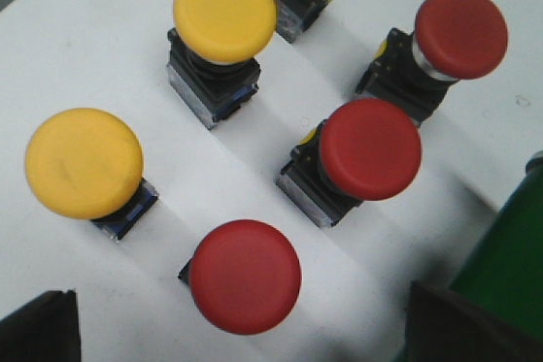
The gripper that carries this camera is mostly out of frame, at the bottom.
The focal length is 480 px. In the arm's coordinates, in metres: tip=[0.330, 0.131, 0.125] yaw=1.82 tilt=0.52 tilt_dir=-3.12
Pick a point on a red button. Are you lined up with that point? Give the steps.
Red button: at (245, 278)
Where the gripper would land: (220, 330)
Error right in the picture ≈ 0.007 m
Error up in the picture ≈ 0.017 m
Picture right, in the arm's axes = (cos(yaw), sin(yaw)) = (cos(1.82), sin(1.82)) = (-0.247, 0.969)
Picture up, in the arm's axes = (-sin(yaw), cos(yaw)) = (-0.969, -0.247)
Move = error right * picture right + error up * picture up = 0.007 * (-0.247, 0.969) + 0.017 * (-0.969, -0.247) = (-0.018, 0.003) m
Target = tip + move = (0.330, 0.131) + (-0.018, 0.003) = (0.312, 0.134) m
Distance to move = sqrt((-0.018)^2 + 0.003^2) = 0.018 m
Lined up (within 0.02 m)? 0.018 < 0.02, so yes
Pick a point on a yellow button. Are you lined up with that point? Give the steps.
Yellow button: at (83, 153)
Where the gripper would land: (220, 330)
Error right in the picture ≈ -0.049 m
Error up in the picture ≈ 0.057 m
Picture right, in the arm's axes = (cos(yaw), sin(yaw)) = (cos(1.82), sin(1.82)) = (-0.247, 0.969)
Picture up, in the arm's axes = (-sin(yaw), cos(yaw)) = (-0.969, -0.247)
Move = error right * picture right + error up * picture up = -0.049 * (-0.247, 0.969) + 0.057 * (-0.969, -0.247) = (-0.043, -0.062) m
Target = tip + move = (0.330, 0.131) + (-0.043, -0.062) = (0.287, 0.069) m
Distance to move = sqrt((-0.043)^2 + (-0.062)^2) = 0.075 m
Lined up (within 0.02 m)? 0.075 >= 0.02, so no
